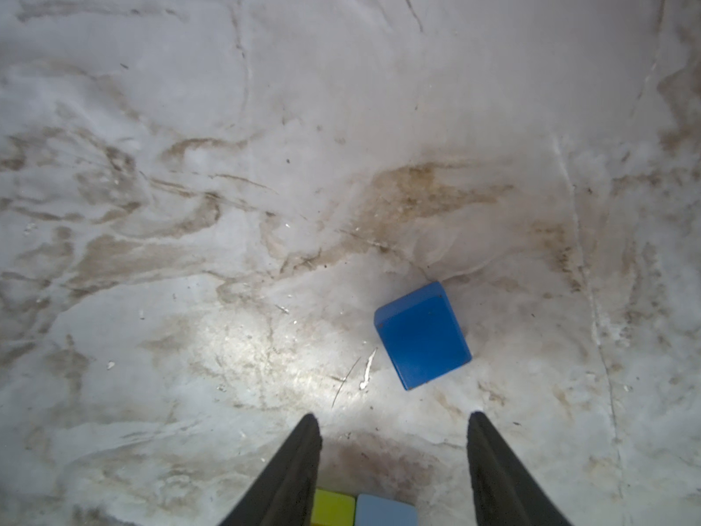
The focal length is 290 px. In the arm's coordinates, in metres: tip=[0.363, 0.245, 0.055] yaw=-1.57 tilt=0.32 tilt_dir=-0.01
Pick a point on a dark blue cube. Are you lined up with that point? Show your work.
Dark blue cube: pixel (421, 334)
Spot straight below the gripper: (390, 367)
Error right in the image ≈ 0.012 m
Error up in the image ≈ 0.021 m
Image right, in the arm's axes = (cos(yaw), sin(yaw)) = (cos(-1.57), sin(-1.57)) = (0.001, -1.000)
Image up, in the arm's axes = (-sin(yaw), cos(yaw)) = (1.000, 0.001)
Move = error right * image right + error up * image up = 0.012 * (0.001, -1.000) + 0.021 * (1.000, 0.001) = (0.021, -0.012) m
Goal = tip + move = (0.363, 0.245) + (0.021, -0.012) = (0.384, 0.233) m
Length of the move = sqrt(0.021^2 + (-0.012)^2) = 0.024 m
Lined up (within 0.02 m)? 0.024 >= 0.02, so no
